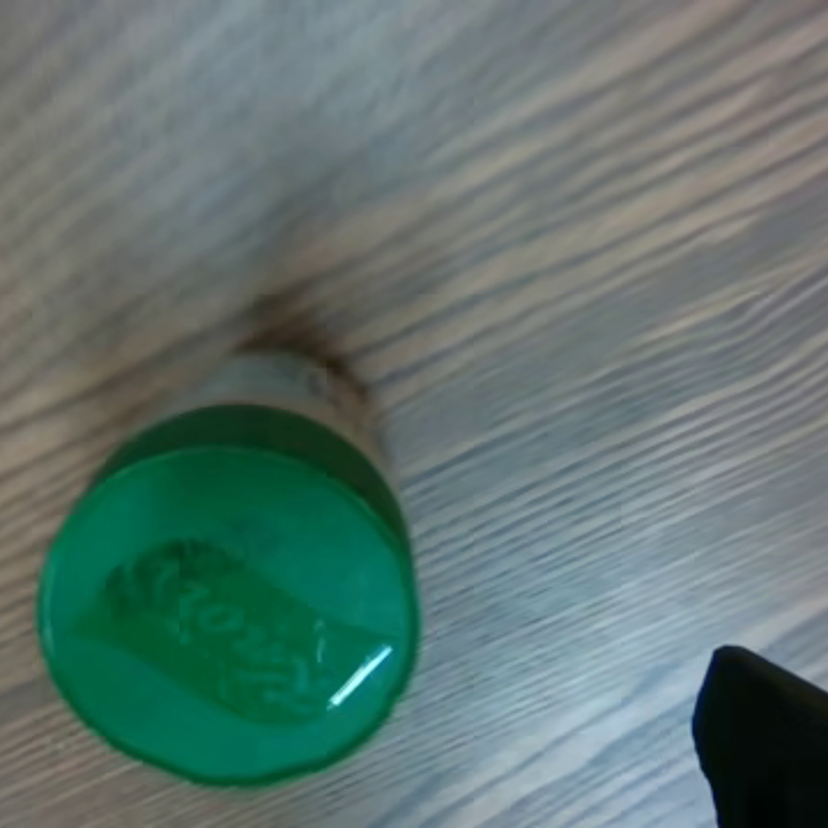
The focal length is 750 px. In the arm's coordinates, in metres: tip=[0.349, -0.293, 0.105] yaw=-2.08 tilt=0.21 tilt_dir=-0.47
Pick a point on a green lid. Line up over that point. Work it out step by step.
Green lid: at (228, 592)
Where the gripper would land: (325, 585)
Offset right in the picture ≈ -0.015 m
Offset up in the picture ≈ -0.002 m
Picture right, in the arm's axes = (cos(yaw), sin(yaw)) = (cos(-2.08), sin(-2.08)) = (-0.487, -0.873)
Picture up, in the arm's axes = (-sin(yaw), cos(yaw)) = (0.873, -0.487)
Move = offset right · picture right + offset up · picture up = -0.015 · (-0.487, -0.873) + (-0.002) · (0.873, -0.487) = (0.006, 0.014) m
Goal = tip + move = (0.349, -0.293) + (0.006, 0.014) = (0.355, -0.279) m
Length of the move = √(0.006² + 0.014²) = 0.015 m
Lined up before moving (within 0.02 m)? 0.015 < 0.02, so yes
